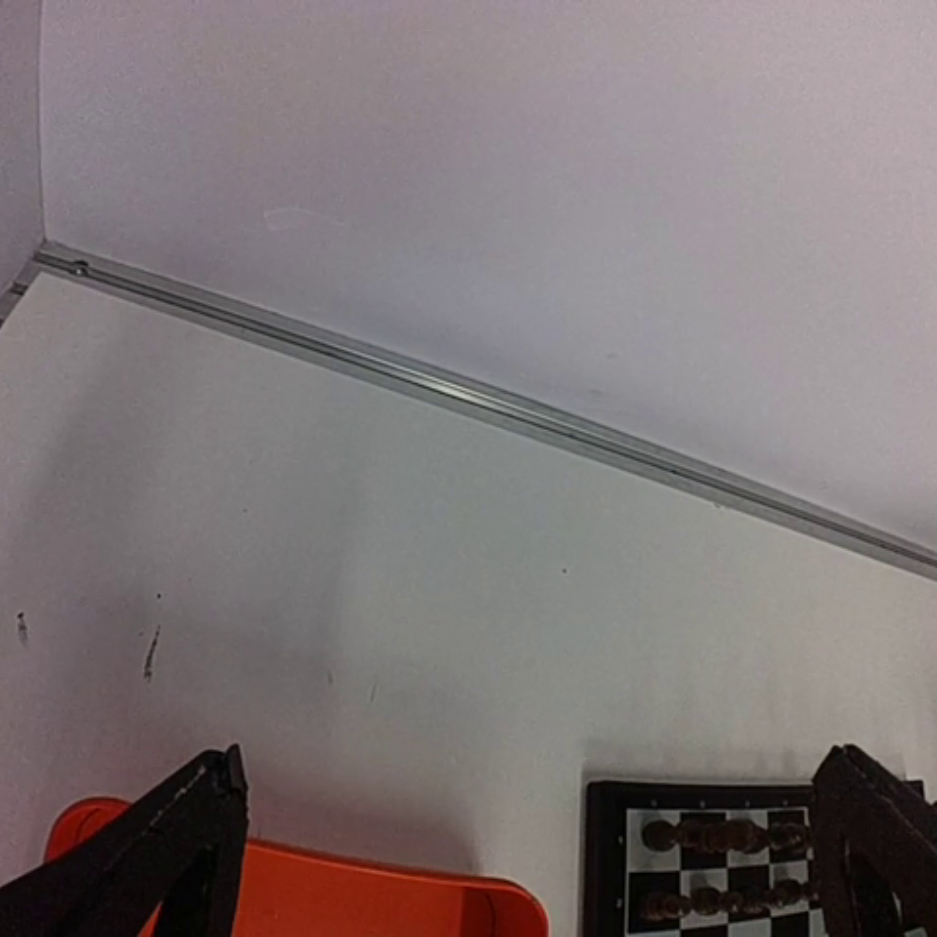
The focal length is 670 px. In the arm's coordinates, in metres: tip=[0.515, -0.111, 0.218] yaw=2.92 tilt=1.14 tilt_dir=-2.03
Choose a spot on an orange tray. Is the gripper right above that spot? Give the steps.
Orange tray: at (299, 893)
Where the gripper would land: (304, 840)
Offset right in the picture ≈ -0.001 m
Offset up in the picture ≈ -0.024 m
Picture right, in the arm's axes = (cos(yaw), sin(yaw)) = (cos(2.92), sin(2.92)) = (-0.976, 0.220)
Picture up, in the arm's axes = (-sin(yaw), cos(yaw)) = (-0.220, -0.976)
Move = offset right × picture right + offset up × picture up = -0.001 × (-0.976, 0.220) + (-0.024) × (-0.220, -0.976) = (0.006, 0.023) m
Goal = tip + move = (0.515, -0.111) + (0.006, 0.023) = (0.521, -0.088) m
Distance to move = √(0.006² + 0.023²) = 0.024 m
Lined up (within 0.02 m)? 0.024 ≥ 0.02, so no
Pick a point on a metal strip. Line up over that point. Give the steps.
Metal strip: at (233, 317)
Where the gripper would land: (304, 840)
Offset right in the picture ≈ -0.096 m
Offset up in the picture ≈ 0.283 m
Picture right, in the arm's axes = (cos(yaw), sin(yaw)) = (cos(2.92), sin(2.92)) = (-0.976, 0.220)
Picture up, in the arm's axes = (-sin(yaw), cos(yaw)) = (-0.220, -0.976)
Move = offset right × picture right + offset up × picture up = -0.096 × (-0.976, 0.220) + 0.283 × (-0.220, -0.976) = (0.031, -0.297) m
Goal = tip + move = (0.515, -0.111) + (0.031, -0.297) = (0.546, -0.408) m
Distance to move = √(0.031² + (-0.297)²) = 0.299 m
Lined up already (within 0.02 m)? 0.299 ≥ 0.02, so no
